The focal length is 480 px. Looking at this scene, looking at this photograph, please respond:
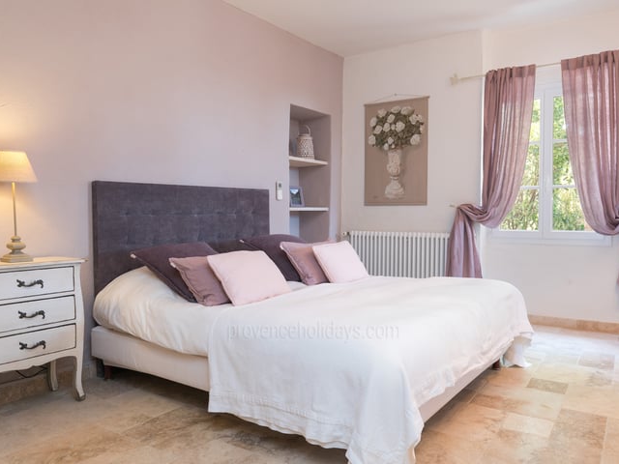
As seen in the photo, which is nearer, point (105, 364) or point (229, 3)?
point (105, 364)

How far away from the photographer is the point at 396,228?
4.95m

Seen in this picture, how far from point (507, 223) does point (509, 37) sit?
1.71m

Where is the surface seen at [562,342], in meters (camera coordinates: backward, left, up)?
(-3.72, -1.97, -0.86)

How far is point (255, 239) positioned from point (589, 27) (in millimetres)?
3298

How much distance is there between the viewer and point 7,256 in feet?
7.88

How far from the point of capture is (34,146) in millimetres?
2700

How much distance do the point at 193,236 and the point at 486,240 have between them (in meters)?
2.76

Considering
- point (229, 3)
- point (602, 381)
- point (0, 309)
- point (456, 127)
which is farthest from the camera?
point (456, 127)

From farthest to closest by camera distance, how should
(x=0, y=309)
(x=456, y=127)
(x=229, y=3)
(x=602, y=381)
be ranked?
(x=456, y=127) > (x=229, y=3) > (x=602, y=381) > (x=0, y=309)

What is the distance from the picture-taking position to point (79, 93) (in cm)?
290

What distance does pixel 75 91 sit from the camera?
9.46 feet

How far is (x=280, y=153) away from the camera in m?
4.40

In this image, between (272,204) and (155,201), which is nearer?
(155,201)

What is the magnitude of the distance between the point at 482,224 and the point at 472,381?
1.96 metres

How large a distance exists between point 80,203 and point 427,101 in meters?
3.31

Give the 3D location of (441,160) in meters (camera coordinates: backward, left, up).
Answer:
(-4.65, -1.28, 0.69)

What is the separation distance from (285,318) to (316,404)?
40cm

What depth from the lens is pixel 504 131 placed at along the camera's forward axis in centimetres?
429

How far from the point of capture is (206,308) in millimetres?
2401

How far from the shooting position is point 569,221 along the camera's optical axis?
13.8ft

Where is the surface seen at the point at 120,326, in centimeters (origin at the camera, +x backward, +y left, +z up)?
(-269, 106, -53)

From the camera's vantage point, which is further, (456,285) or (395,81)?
(395,81)
